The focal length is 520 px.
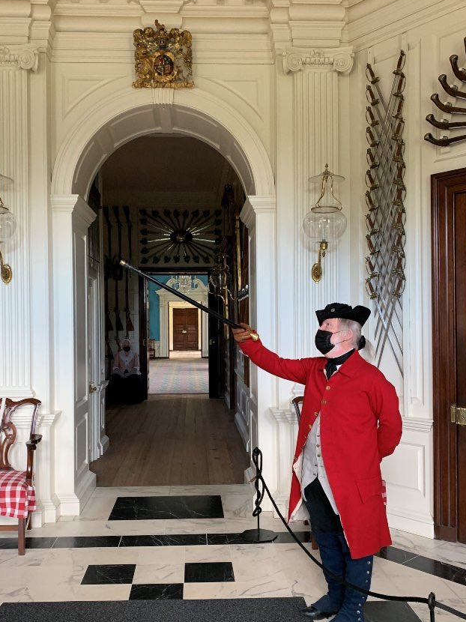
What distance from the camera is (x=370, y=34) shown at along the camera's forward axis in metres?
4.15

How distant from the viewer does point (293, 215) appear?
4151mm

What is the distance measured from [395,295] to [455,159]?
101 cm

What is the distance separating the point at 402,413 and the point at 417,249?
3.90 feet

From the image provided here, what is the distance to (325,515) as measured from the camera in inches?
96.0

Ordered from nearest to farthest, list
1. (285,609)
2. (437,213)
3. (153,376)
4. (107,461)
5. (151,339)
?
(285,609)
(437,213)
(107,461)
(153,376)
(151,339)

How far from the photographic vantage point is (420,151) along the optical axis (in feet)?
12.7

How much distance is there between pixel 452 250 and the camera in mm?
3695

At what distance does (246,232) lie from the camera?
691cm

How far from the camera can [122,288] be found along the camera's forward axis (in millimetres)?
10510

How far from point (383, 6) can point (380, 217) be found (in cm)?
156

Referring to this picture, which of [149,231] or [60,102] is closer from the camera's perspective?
[60,102]

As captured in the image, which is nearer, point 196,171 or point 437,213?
point 437,213

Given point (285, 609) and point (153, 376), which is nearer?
point (285, 609)

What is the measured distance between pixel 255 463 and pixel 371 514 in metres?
1.33

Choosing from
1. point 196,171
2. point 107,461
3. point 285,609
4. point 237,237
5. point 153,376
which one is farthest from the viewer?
point 153,376

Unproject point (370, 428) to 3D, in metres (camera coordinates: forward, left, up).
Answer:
(2.35, -0.61, -0.52)

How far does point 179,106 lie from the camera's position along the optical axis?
4281 mm

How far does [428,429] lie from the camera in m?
3.72

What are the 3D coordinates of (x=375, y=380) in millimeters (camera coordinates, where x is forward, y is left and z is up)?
(2369, -637, -312)

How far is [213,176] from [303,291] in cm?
583

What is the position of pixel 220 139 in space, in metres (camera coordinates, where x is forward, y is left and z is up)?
(4.64, 0.11, 1.50)

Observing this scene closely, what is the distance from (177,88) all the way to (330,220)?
1.61 meters
